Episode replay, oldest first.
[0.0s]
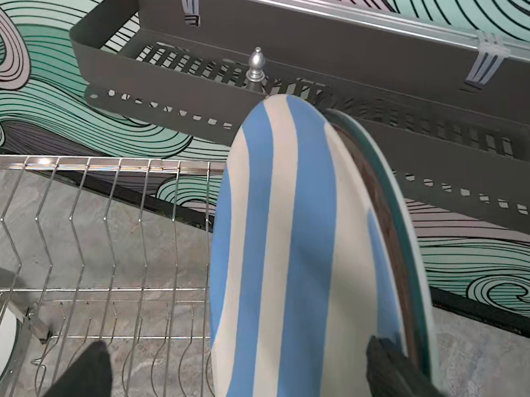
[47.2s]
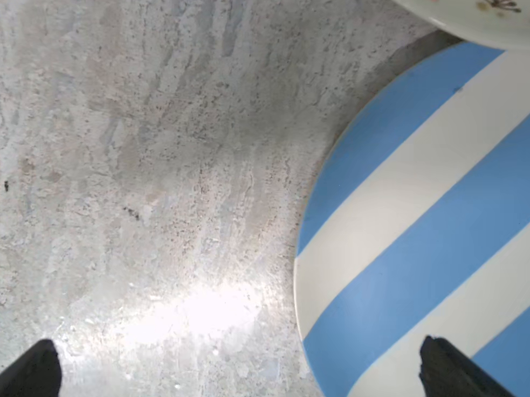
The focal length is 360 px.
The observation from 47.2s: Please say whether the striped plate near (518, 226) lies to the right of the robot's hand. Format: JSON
{"estimate": true}
